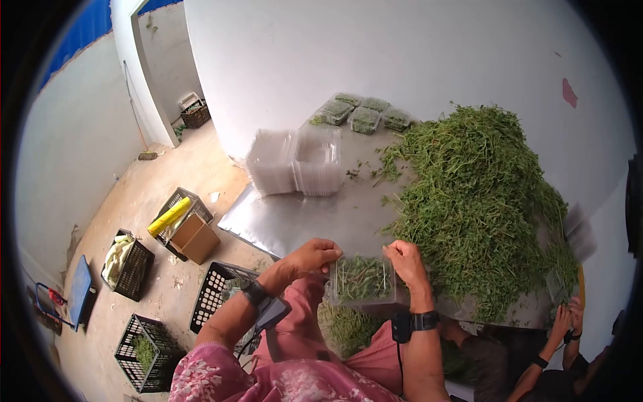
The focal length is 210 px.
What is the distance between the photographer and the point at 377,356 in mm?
373

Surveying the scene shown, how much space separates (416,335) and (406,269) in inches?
5.43

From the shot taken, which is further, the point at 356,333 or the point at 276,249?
the point at 356,333

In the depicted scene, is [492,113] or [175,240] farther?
[175,240]

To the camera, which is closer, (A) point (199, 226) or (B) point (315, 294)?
(B) point (315, 294)

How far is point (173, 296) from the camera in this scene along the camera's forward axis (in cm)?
109.9

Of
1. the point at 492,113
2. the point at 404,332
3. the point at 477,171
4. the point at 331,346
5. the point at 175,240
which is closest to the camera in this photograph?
the point at 404,332

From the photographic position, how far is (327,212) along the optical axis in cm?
56.3

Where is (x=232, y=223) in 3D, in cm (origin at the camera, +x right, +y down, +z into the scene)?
(-26.5, 4.4, 51.9)

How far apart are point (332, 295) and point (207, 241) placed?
3.900 feet

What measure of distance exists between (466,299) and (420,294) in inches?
7.78

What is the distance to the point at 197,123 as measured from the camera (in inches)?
89.57

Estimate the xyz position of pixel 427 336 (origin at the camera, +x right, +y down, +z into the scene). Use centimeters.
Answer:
(18.3, 24.2, 29.7)

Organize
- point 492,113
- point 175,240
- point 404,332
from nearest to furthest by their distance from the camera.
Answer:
point 404,332, point 492,113, point 175,240

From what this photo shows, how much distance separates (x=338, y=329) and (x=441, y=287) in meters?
0.82

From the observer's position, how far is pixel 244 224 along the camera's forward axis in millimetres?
519

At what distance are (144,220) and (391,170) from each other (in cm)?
229.9

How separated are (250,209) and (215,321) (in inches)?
12.91

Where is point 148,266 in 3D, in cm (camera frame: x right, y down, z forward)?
(-149.2, 49.3, 115.9)

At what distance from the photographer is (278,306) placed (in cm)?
32.1

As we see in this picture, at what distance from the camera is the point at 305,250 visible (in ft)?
1.25

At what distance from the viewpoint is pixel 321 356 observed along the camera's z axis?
0.41 metres

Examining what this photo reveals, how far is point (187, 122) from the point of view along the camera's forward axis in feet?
7.42
